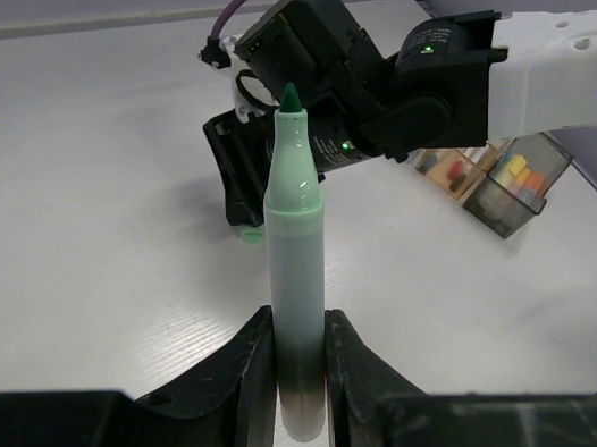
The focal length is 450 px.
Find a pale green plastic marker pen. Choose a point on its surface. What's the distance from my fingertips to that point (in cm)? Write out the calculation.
Where the fingertips would meet: pixel (302, 316), depth: about 14.9 cm
Pale green plastic marker pen: pixel (294, 217), depth: about 9.6 cm
Ahead = object depth - fingertip depth = 9.6 - 14.9 = -5.3 cm
Right of the fingertips: about 0.0 cm
Down from the fingertips: about -2.7 cm
Distance = sqrt(ahead^2 + right^2 + down^2) = sqrt((-5.3)^2 + 0.0^2 + (-2.7)^2) = 5.9 cm
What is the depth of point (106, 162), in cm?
46.0
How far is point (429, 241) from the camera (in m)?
0.539
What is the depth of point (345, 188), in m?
0.541
